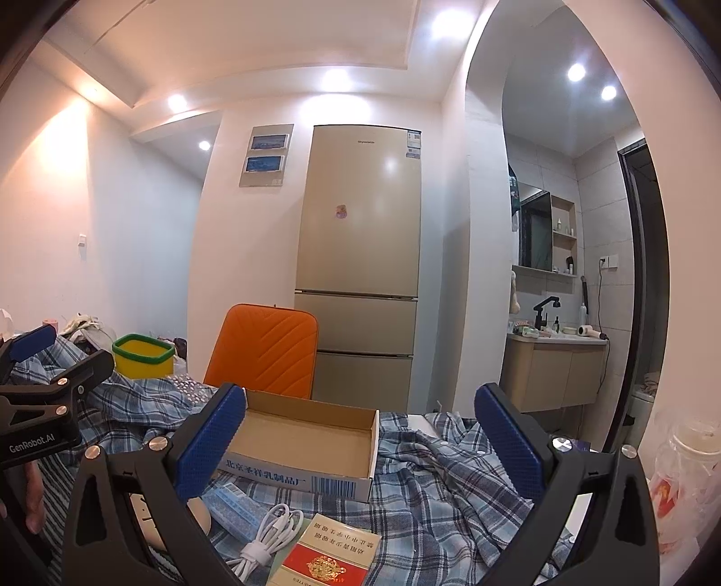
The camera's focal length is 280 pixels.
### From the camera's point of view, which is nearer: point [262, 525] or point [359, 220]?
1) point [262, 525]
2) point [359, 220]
1) point [262, 525]

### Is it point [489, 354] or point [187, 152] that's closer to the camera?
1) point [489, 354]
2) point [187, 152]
1) point [489, 354]

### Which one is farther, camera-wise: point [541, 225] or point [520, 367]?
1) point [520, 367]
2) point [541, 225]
2) point [541, 225]

